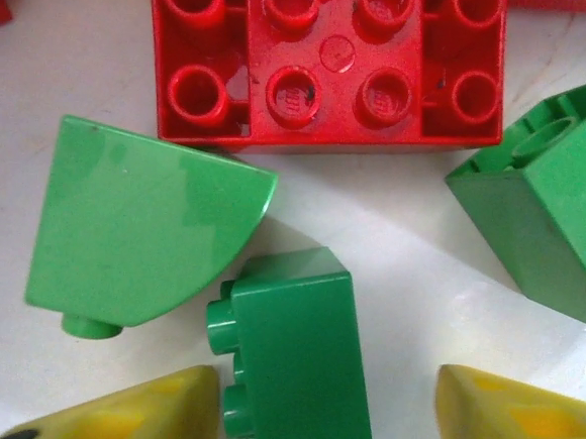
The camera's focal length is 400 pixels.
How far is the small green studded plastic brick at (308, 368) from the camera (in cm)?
6.9
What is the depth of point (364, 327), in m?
0.10
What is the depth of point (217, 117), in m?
0.07
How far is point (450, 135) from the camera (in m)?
0.08
